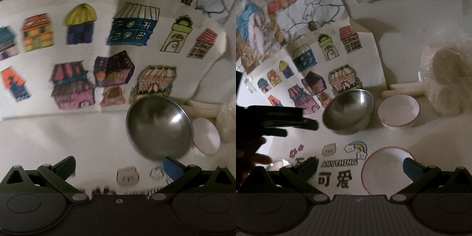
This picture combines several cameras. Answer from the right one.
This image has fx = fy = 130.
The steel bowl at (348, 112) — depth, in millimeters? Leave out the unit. 325
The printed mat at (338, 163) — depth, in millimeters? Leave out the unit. 278
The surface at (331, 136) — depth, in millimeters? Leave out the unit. 340
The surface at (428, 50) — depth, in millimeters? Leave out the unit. 190
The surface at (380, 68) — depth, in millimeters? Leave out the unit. 301
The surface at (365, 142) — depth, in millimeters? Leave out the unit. 287
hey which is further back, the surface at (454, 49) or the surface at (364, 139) surface at (364, 139)
